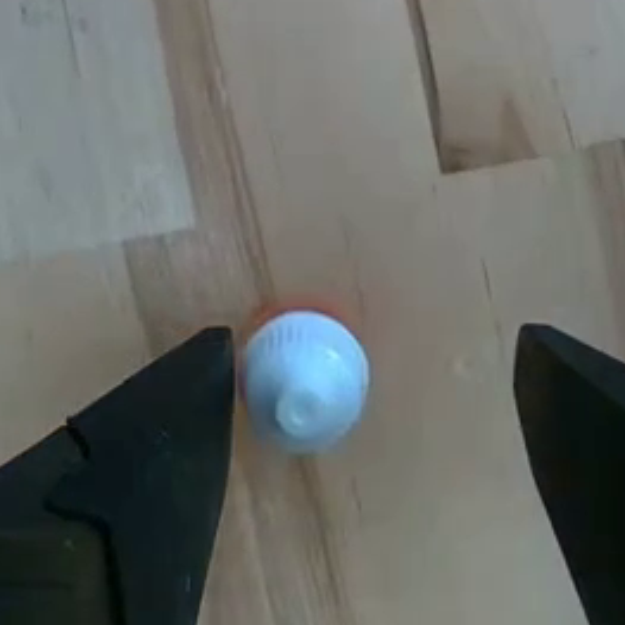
The real-world width of the white cap is close to 1.6 cm.
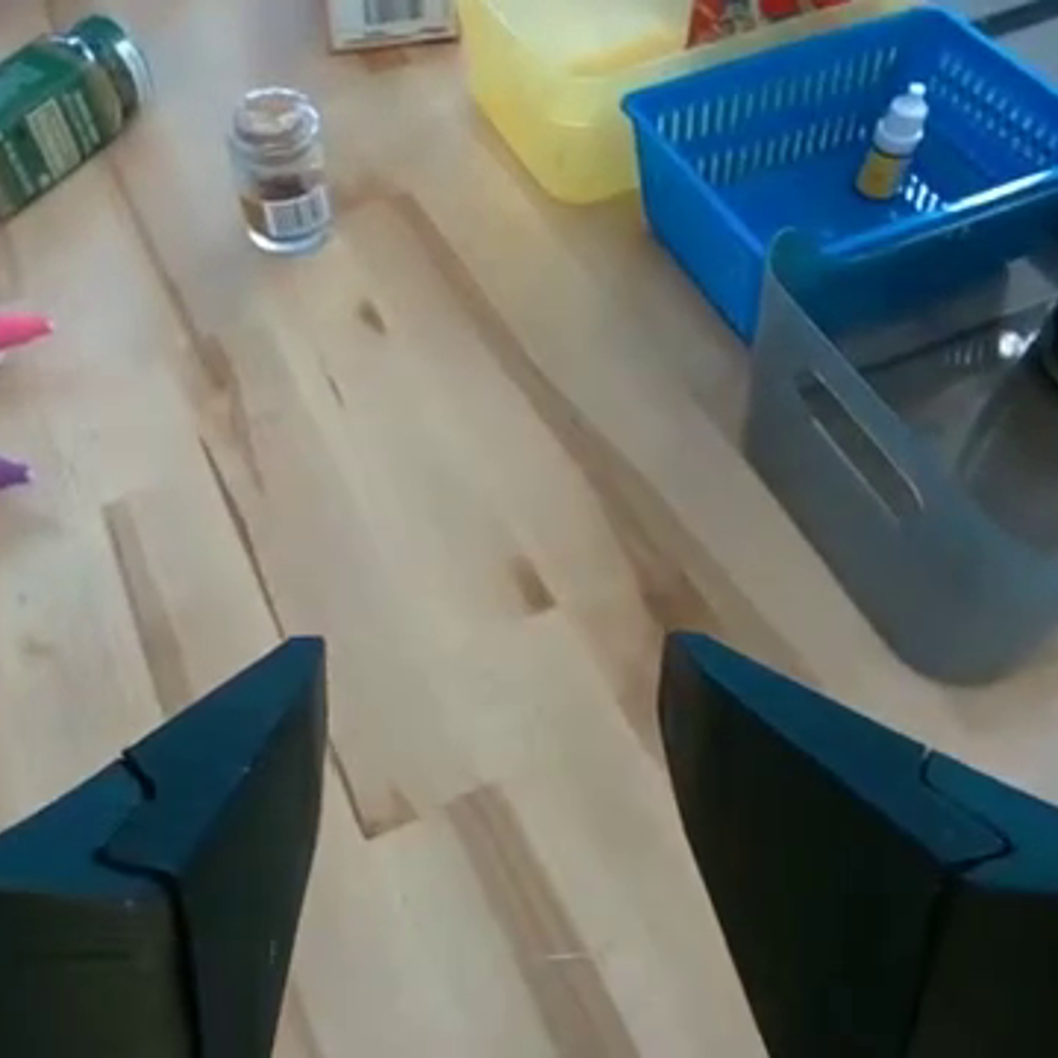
The real-world width of the jar @ (274, 142) is close to 3.5 cm.
